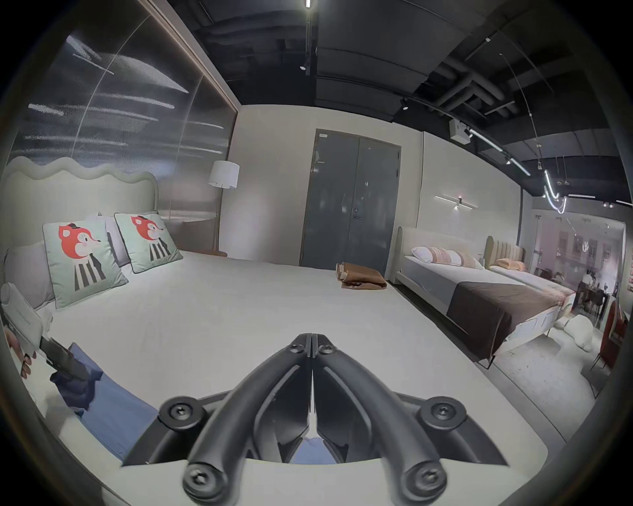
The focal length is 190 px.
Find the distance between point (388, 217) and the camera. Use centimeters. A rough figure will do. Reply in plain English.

Maybe 288 cm.

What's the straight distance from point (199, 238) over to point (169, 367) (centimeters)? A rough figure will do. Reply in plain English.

They're about 236 cm apart.

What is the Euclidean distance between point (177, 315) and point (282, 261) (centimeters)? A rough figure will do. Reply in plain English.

approx 245 cm

